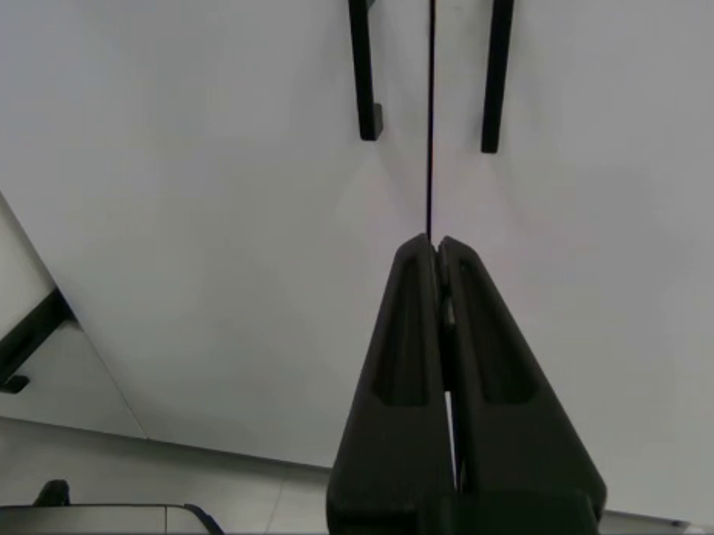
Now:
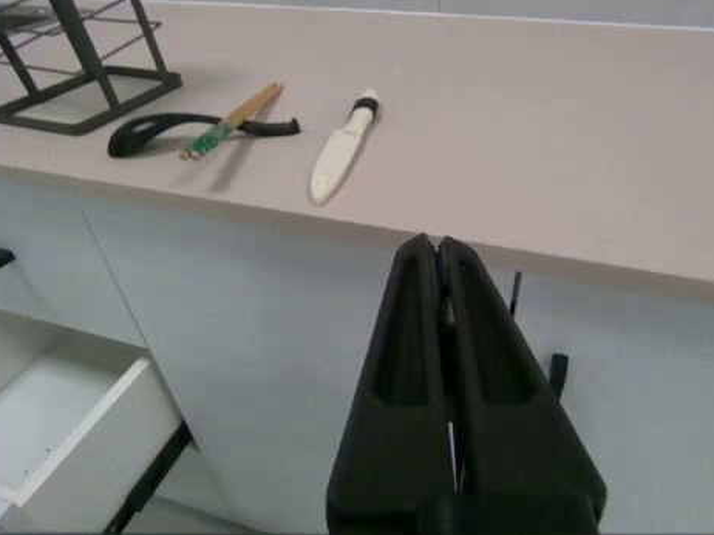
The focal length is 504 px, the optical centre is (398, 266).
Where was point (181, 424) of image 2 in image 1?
[53, 292]
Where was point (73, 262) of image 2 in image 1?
out of view
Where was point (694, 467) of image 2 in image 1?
[688, 179]
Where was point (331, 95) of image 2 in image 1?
out of view
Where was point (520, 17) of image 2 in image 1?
out of view
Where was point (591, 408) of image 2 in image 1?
[551, 102]
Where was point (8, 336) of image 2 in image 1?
out of view
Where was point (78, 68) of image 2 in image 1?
out of view
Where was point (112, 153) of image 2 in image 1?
out of view
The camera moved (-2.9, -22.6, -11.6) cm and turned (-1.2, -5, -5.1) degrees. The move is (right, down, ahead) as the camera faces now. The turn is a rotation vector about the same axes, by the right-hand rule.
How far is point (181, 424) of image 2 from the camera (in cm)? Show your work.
Match in image 1: (53, 292)
Lens distortion: small
Corrected for the turn = (53, 292) rotated by (1.2, 5, 5.1) degrees = (114, 253)
Parallax in y = 253 − 424 = -171 px
Pixels from centre = 253 − 266 = -13 px
Depth = (focal length × move down − pixels from centre × move ahead) / parallax = (504 × (-22.6) − (-13) × (-11.6)) / (-171) = (-11390.4 − 150.8) / (-171) = -11541.2 / (-171) = 67.5 cm
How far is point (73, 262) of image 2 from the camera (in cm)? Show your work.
Match in image 1: out of view, so can't triangulate
Estimated depth ≈ 51.5 cm
